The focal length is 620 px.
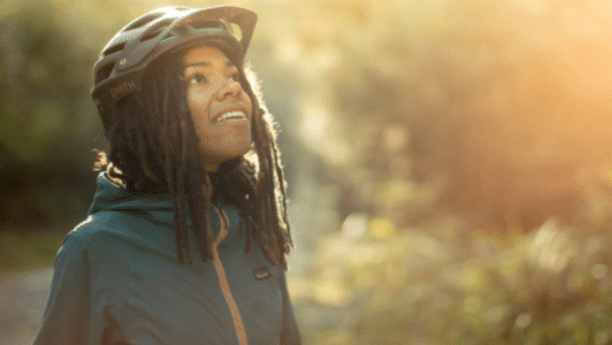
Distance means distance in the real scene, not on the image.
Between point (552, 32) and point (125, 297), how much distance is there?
27.8ft

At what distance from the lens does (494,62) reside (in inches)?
403

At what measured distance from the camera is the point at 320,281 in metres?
10.1

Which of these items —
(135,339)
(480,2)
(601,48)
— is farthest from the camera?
(480,2)

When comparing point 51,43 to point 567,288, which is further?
point 51,43

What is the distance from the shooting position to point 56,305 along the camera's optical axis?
211 centimetres

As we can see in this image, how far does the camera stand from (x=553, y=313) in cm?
608

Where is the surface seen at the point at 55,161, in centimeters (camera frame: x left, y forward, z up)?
(708, 1753, 31)

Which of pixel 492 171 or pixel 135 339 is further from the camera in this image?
pixel 492 171

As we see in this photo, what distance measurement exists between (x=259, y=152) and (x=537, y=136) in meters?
8.73

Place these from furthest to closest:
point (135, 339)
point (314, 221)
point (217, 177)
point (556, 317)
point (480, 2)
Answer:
point (314, 221) → point (480, 2) → point (556, 317) → point (217, 177) → point (135, 339)

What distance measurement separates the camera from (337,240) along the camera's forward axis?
12419 millimetres

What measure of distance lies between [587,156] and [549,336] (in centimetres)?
464

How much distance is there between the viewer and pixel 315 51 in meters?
16.1

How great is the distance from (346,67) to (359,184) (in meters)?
3.69

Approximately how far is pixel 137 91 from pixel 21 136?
13.7m

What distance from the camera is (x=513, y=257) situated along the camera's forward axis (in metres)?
7.09

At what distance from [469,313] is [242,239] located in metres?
4.65

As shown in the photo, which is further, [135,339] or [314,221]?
[314,221]

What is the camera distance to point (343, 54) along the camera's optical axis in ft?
45.2

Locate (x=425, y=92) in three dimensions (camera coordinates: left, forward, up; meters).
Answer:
(-2.26, 11.89, 1.52)

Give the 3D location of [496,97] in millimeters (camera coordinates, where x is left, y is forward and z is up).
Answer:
(-3264, 10741, 1294)

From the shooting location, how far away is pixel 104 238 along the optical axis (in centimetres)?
221
